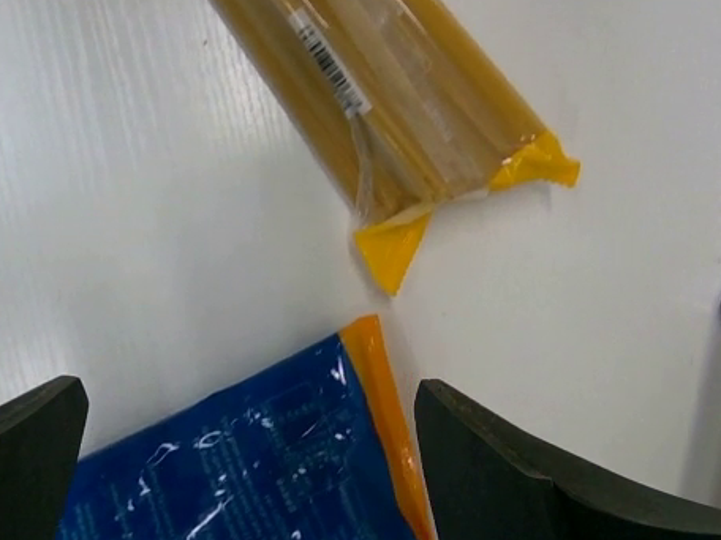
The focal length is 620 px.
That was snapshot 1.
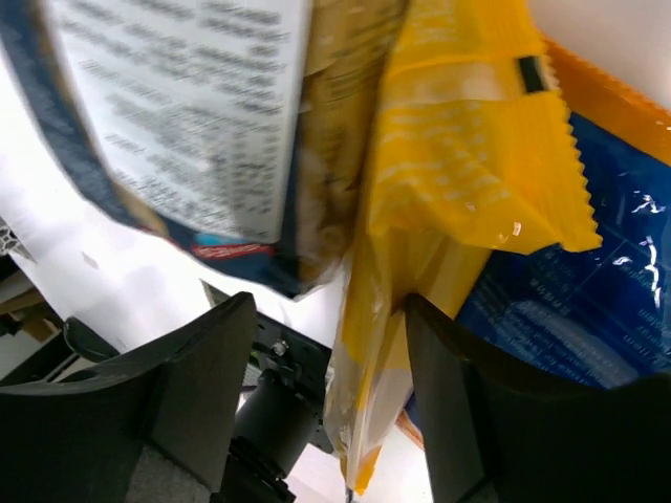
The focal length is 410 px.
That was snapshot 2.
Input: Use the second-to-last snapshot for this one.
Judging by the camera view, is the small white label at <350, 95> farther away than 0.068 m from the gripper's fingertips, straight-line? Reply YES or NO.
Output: YES
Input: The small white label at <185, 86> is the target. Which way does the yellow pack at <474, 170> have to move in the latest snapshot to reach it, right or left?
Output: left
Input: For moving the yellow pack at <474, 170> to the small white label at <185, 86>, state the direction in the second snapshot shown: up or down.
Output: up
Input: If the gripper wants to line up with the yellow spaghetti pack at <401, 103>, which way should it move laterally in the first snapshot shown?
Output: right
